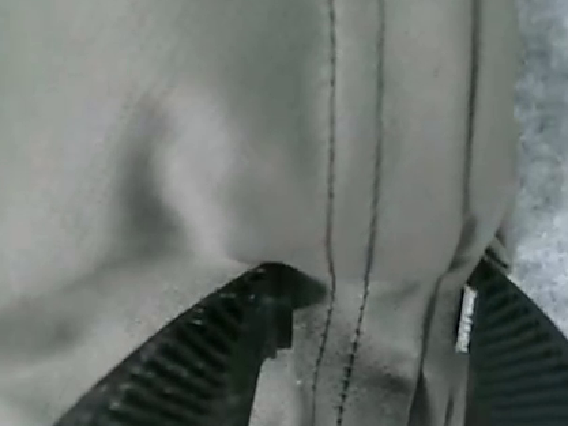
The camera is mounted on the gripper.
3D dist pixel (424, 287) to pixel (531, 323): 21 millimeters
depth gap pixel (424, 287) vs pixel (195, 389): 21 millimeters
distance between pixel (195, 389) and pixel (548, 108): 75 millimeters
pixel (531, 323) camera range: 104 millimeters
pixel (481, 55) ↔ pixel (458, 48) distance: 4 millimeters
range to pixel (412, 87): 101 millimeters
